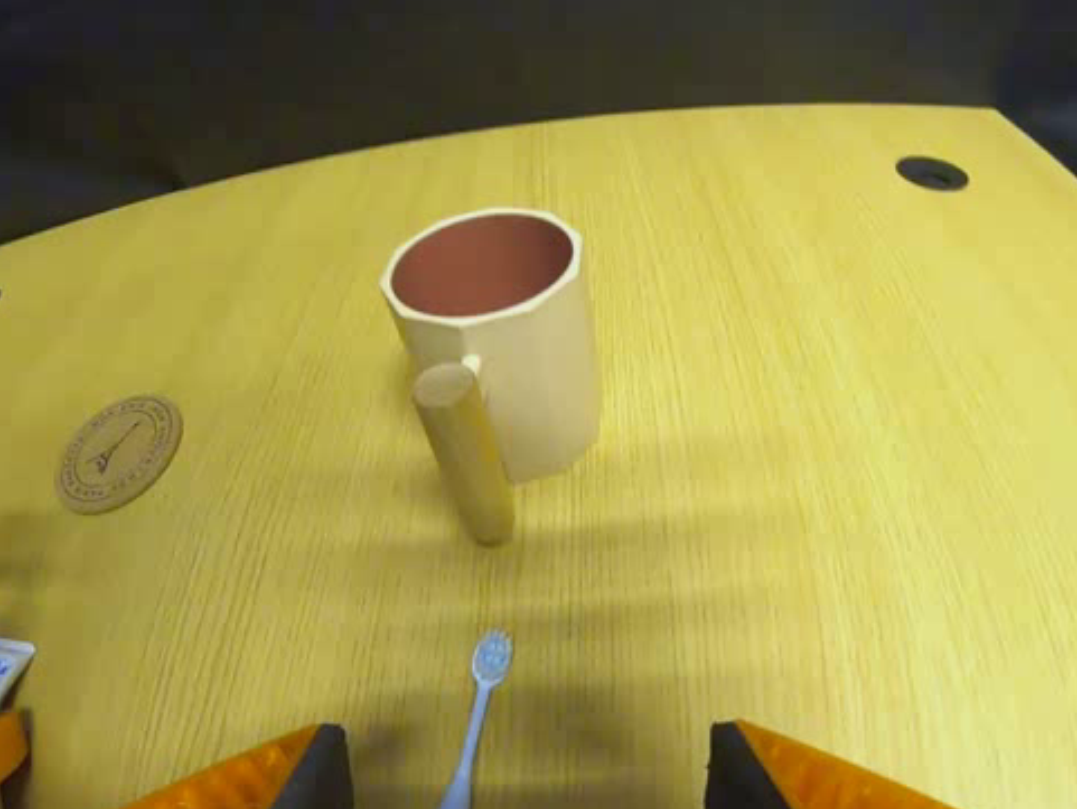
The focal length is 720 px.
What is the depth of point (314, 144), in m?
0.564
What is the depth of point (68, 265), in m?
0.573
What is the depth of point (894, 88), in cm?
48.2
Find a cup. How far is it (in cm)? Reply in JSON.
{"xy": [487, 292], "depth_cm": 31.2}
